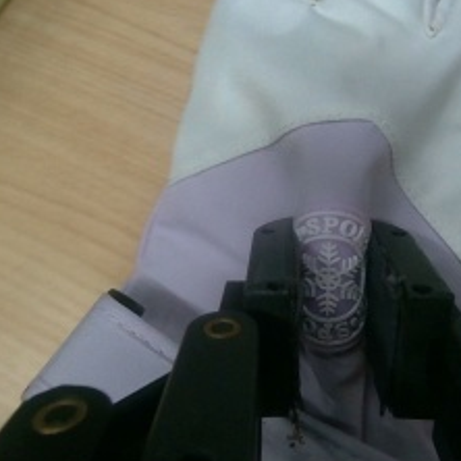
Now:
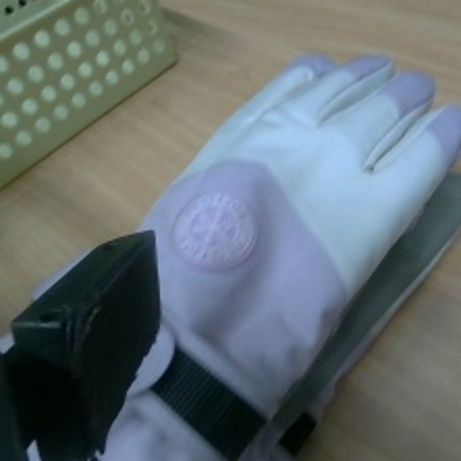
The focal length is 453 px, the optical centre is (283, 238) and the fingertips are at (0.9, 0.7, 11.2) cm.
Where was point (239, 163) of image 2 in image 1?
[332, 123]
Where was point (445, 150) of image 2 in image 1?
out of view
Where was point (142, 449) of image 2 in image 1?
out of view
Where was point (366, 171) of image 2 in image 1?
out of view
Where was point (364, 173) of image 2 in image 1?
out of view
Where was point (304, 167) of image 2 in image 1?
[426, 114]
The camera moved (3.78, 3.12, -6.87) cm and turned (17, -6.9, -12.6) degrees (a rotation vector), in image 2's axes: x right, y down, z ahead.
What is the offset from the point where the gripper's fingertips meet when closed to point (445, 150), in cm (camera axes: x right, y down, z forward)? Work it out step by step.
In image 1: out of view, so can't triangulate
Depth ≈ 17.7 cm
Right of the camera = (x - centre x) * depth / focal length = (445 - 283) * 17.7 / 453 = 6.3 cm
Down from the camera = (y - centre y) * depth / focal length = (150 - 238) * 17.7 / 453 = -3.4 cm
From the fingertips = (right, down, depth) - fingertips = (6.3, -3.4, 17.7) - (0.9, 0.7, 11.2) = (5.4, -4.1, 6.5) cm
Between the fingers? no
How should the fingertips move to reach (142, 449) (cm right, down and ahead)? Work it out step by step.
In image 1: out of view, so can't triangulate
Depth ≈ 12.6 cm
Right of the camera = (x - centre x) * depth / focal length = (142 - 283) * 12.6 / 453 = -3.9 cm
Down from the camera = (y - centre y) * depth / focal length = (449 - 238) * 12.6 / 453 = 5.9 cm
From the fingertips = (right, down, depth) - fingertips = (-3.9, 5.9, 12.6) - (0.9, 0.7, 11.2) = (-4.8, 5.2, 1.4) cm
Between the fingers? no
